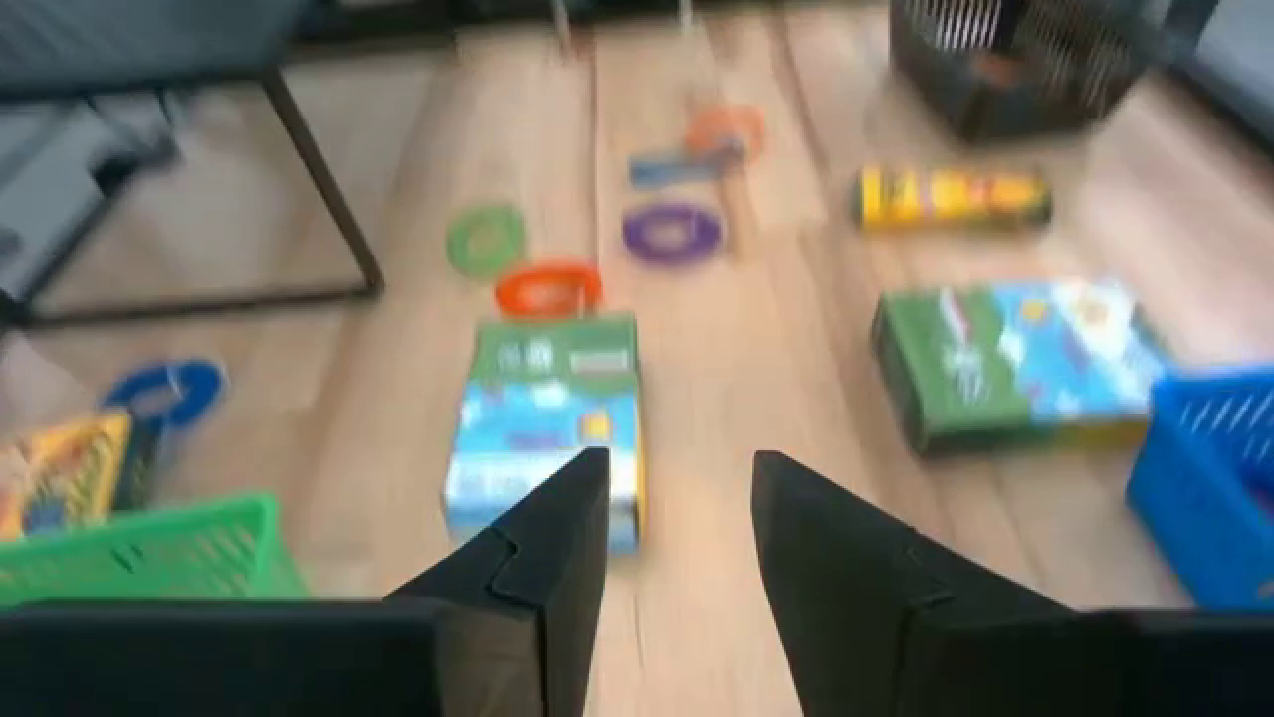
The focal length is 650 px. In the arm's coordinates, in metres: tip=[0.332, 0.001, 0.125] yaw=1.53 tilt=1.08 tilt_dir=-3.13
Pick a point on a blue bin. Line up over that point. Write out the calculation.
Blue bin: at (1205, 461)
Spot straight below the gripper: (701, 696)
Gap right in the image ≈ 0.155 m
Gap up in the image ≈ 0.048 m
Image right, in the arm's axes = (cos(yaw), sin(yaw)) = (cos(1.53), sin(1.53)) = (0.041, 0.999)
Image up, in the arm's axes = (-sin(yaw), cos(yaw)) = (-0.999, 0.041)
Move = gap right × image right + gap up × image up = 0.155 × (0.041, 0.999) + 0.048 × (-0.999, 0.041) = (-0.042, 0.157) m
New position = tip + move = (0.332, 0.001) + (-0.042, 0.157) = (0.290, 0.158) m
Distance to move = √((-0.042)² + 0.157²) = 0.163 m
Lined up before moving (within 0.02 m)? 0.163 ≥ 0.02, so no
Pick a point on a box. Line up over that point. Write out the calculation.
Box: at (1028, 361)
Spot straight below the gripper: (701, 696)
Gap right in the image ≈ 0.139 m
Gap up in the image ≈ 0.115 m
Image right, in the arm's axes = (cos(yaw), sin(yaw)) = (cos(1.53), sin(1.53)) = (0.041, 0.999)
Image up, in the arm's axes = (-sin(yaw), cos(yaw)) = (-0.999, 0.041)
Move = gap right × image right + gap up × image up = 0.139 × (0.041, 0.999) + 0.115 × (-0.999, 0.041) = (-0.109, 0.144) m
New position = tip + move = (0.332, 0.001) + (-0.109, 0.144) = (0.223, 0.145) m
Distance to move = √((-0.109)² + 0.144²) = 0.181 m
Lined up before moving (within 0.02 m)? 0.181 ≥ 0.02, so no
